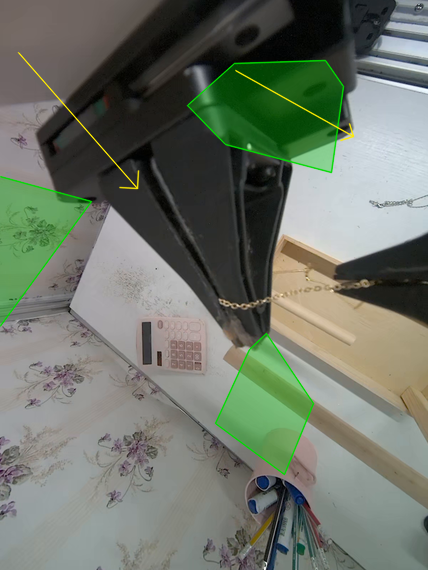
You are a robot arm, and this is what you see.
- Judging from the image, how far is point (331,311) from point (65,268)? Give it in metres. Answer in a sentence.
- Point (331,311) and point (65,268) are 0.645m apart.
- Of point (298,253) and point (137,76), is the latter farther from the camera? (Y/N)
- N
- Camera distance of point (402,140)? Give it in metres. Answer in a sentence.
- Seen from the camera, point (402,140) lies at a depth of 0.365m.
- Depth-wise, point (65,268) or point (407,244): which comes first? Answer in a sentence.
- Measured from the camera, the closer of point (65,268) and point (407,244) is point (407,244).
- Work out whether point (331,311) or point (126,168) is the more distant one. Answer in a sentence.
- Of point (331,311) and point (126,168), the more distant from the viewpoint is point (331,311).
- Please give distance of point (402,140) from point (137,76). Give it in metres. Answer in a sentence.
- distance from point (402,140) to point (137,76) is roughly 0.444m
